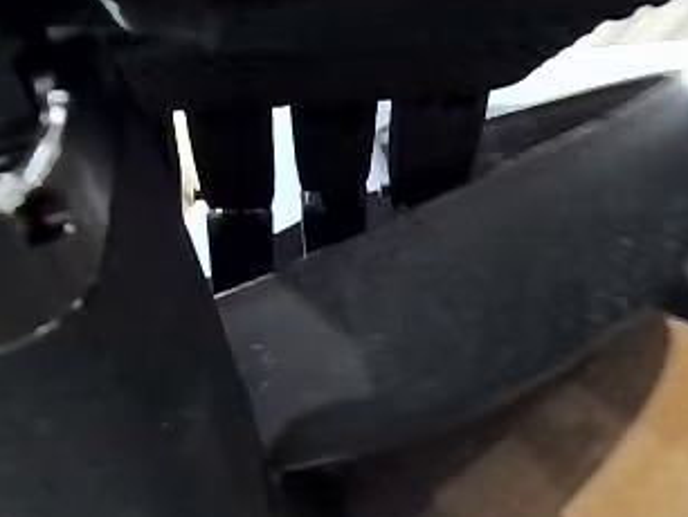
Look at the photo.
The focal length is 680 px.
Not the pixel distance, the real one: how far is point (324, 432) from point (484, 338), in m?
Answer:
0.03 metres or so.
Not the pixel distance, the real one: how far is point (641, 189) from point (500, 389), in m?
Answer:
0.04 metres or so.
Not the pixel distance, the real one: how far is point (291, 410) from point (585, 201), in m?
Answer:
0.06 metres or so.
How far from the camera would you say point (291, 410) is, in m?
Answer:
I'd estimate 0.10 metres.
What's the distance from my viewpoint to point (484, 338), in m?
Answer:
0.11 metres from the camera.
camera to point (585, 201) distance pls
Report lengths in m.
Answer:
Close to 0.11 metres.
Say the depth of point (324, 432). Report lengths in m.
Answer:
It's roughly 0.10 metres from the lens.
